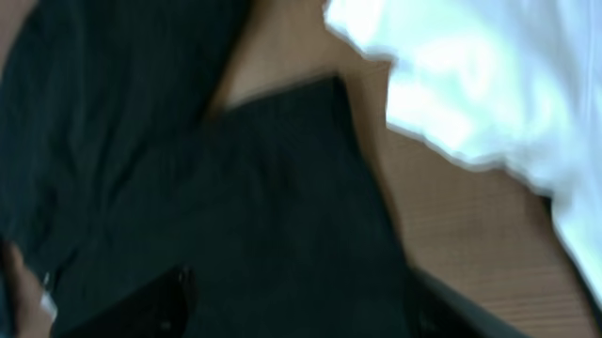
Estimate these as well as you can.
From the viewpoint of this photo, the spot at x=541, y=69 is 15.4 centimeters away.
The spot at x=555, y=161 is at a depth of 15.8 centimeters.
The depth of the spot at x=109, y=80 is 32.1 centimeters.
The camera sees the spot at x=319, y=147 at a depth of 22.4 centimeters.
